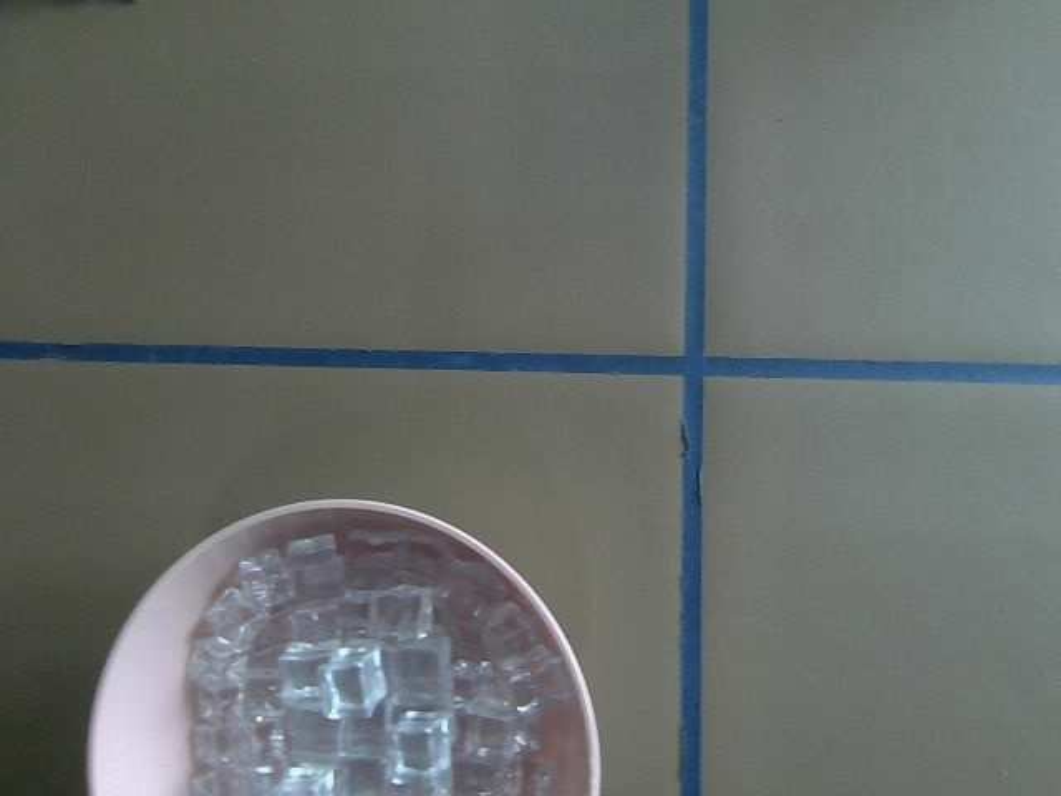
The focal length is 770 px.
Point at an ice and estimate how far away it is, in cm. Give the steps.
Position in the image: (352, 679)
Endpoints: (350, 646), (354, 714)
Apparent size = sqrt((354 - 350)**2 + (714 - 646)**2) = 68 px
Real size ~ 2.9 cm
Distance from the camera = focal length * real size / apparent size = 770 * 2.9 / 68 = 32.8 cm
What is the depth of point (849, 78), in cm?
40.9
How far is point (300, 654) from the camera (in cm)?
34.0
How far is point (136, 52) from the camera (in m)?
0.435
